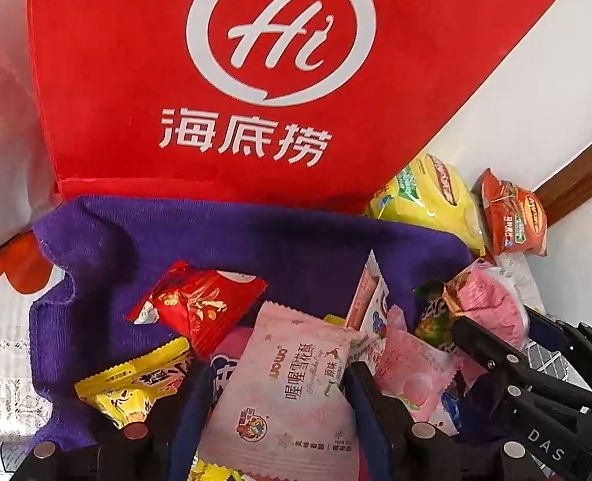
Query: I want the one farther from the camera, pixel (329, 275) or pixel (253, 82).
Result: pixel (329, 275)
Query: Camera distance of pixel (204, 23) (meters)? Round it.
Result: 0.11
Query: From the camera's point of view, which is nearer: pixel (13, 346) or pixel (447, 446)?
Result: pixel (447, 446)
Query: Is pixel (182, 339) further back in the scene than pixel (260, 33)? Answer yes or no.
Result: Yes.
